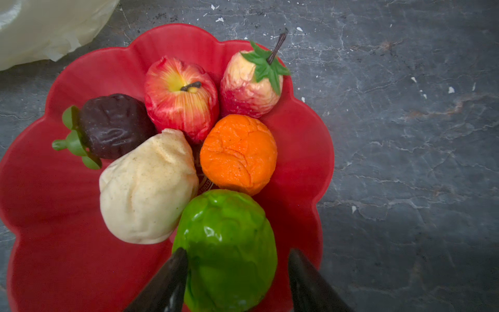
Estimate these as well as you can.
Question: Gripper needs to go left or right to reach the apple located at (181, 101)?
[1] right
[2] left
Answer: 2

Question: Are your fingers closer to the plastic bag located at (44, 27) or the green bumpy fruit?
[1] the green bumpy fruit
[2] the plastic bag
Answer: 1

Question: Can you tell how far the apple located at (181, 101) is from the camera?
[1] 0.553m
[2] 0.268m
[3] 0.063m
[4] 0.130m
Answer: 4

